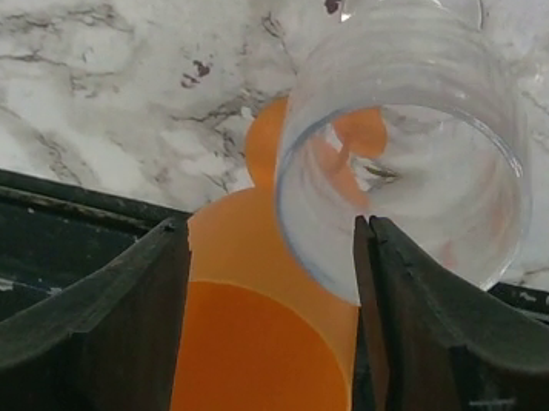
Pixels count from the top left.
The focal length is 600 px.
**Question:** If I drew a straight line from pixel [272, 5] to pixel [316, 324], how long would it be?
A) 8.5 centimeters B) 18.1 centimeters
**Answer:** B)

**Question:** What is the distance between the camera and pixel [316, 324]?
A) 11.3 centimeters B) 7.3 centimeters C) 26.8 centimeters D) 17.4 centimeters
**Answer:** D)

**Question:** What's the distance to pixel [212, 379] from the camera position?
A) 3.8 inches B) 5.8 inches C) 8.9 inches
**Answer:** C)

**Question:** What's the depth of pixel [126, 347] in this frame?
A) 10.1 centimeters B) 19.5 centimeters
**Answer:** A)

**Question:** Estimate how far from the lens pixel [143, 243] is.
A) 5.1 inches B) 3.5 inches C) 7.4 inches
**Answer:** A)

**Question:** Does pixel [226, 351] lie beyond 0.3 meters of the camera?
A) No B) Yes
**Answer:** A)

